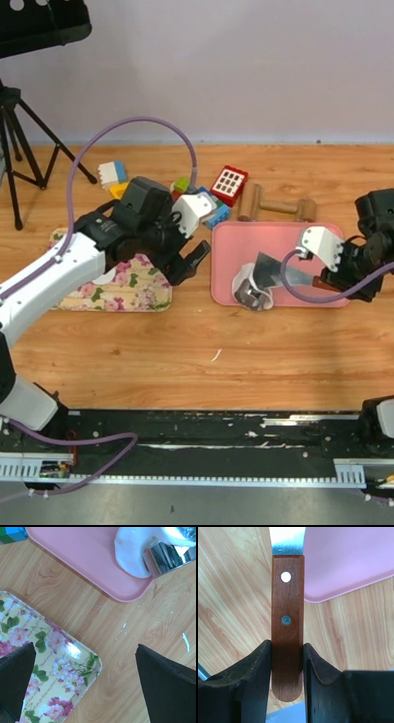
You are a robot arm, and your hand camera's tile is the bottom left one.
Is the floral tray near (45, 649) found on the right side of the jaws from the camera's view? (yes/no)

no

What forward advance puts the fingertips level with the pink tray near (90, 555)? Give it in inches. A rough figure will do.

7 inches

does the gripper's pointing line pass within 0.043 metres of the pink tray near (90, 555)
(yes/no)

yes

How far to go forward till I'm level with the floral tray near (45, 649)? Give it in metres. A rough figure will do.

0.08 metres

